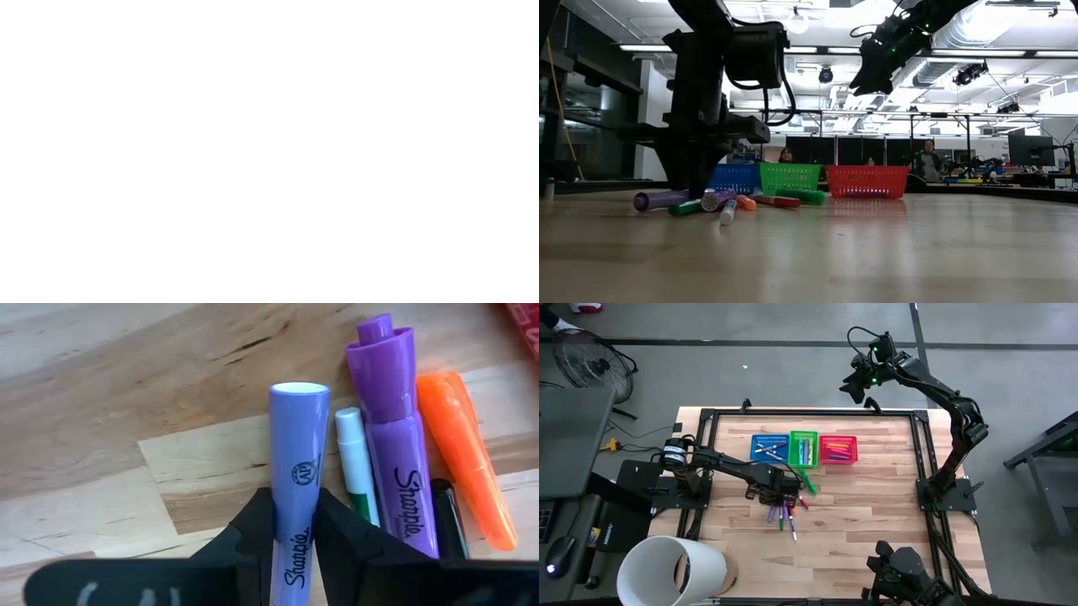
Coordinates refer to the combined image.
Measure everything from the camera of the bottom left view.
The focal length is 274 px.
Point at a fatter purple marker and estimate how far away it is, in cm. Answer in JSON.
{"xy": [394, 437], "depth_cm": 7.7}
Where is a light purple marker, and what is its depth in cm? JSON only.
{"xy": [296, 471], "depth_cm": 8.2}
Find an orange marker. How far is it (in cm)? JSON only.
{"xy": [465, 446], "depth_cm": 7.9}
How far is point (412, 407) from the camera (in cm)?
7.4
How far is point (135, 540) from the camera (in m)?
0.099
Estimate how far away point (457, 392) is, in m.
0.074
